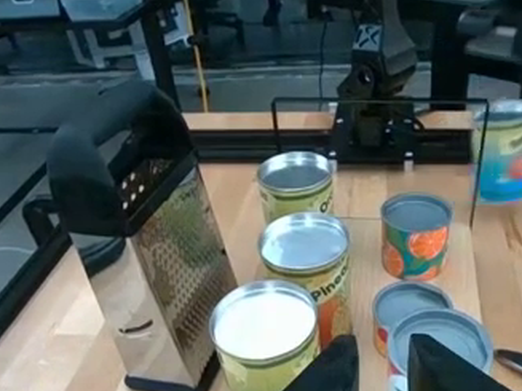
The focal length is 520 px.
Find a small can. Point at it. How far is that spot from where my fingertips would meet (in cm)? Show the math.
Where the fingertips would meet: at (379, 354), depth ≈ 11.0 cm
Small can: at (292, 173), depth ≈ 46.2 cm
Forward = object depth - fingertip depth = 46.2 - 11.0 = 35.2 cm
Right of the fingertips ≈ -4.5 cm
Down from the fingertips ≈ -10.0 cm
Straight-line distance = √(forward² + right² + down²) = √(35.2² + (-4.5)² + (-10.0)²) = 36.9 cm
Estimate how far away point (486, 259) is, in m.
0.576
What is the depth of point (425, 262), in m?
0.474
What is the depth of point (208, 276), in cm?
46.6
